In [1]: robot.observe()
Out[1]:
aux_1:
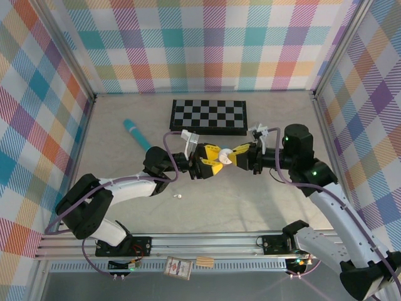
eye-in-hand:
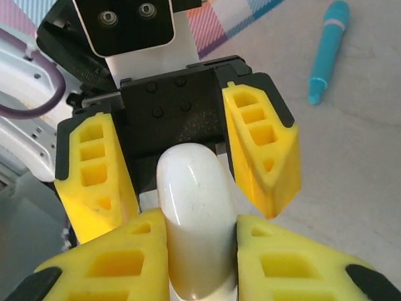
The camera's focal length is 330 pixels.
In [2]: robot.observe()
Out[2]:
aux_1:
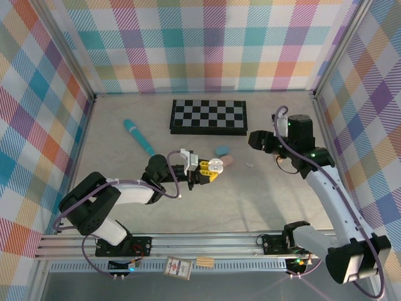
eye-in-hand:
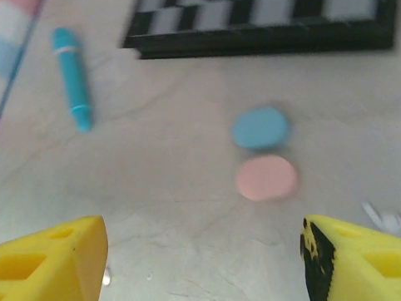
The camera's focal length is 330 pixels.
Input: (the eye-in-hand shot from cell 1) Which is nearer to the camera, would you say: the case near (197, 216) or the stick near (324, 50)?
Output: the case
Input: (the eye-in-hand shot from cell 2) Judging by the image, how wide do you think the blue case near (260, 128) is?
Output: 4.3 centimeters
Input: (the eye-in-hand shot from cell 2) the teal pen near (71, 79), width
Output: 3.7 centimeters
